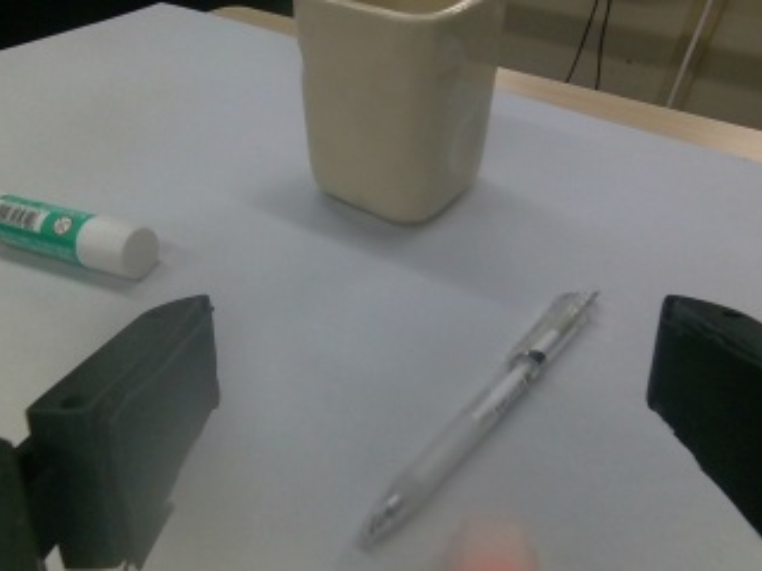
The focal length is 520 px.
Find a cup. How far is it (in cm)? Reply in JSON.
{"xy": [394, 101], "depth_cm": 22.6}
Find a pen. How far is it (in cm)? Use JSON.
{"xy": [489, 412], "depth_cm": 18.9}
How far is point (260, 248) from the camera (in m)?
0.264
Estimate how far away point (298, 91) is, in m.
0.403
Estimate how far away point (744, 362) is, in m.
0.073
